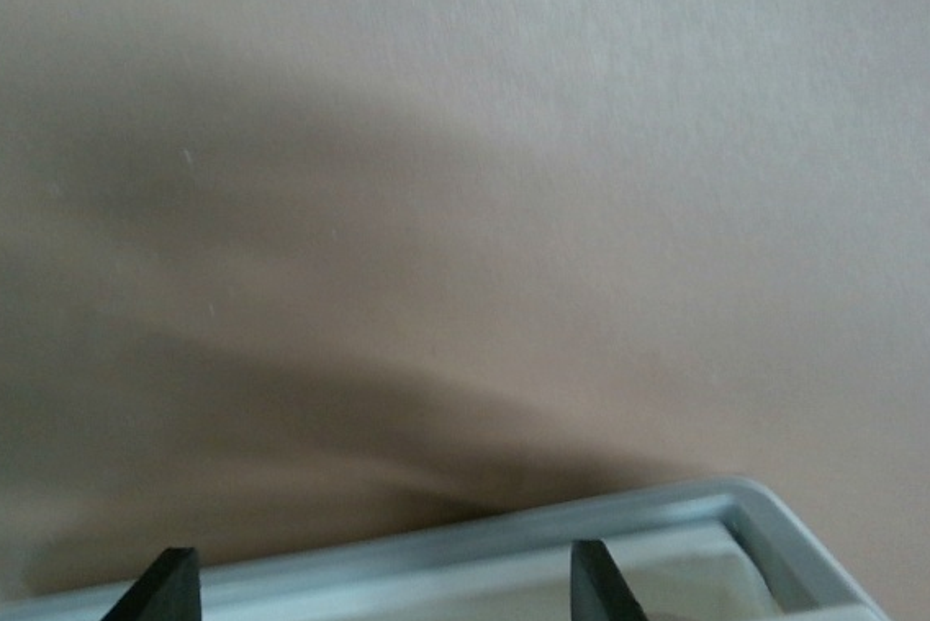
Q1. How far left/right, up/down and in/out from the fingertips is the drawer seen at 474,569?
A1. right: 24 mm; down: 19 mm; forward: 33 mm

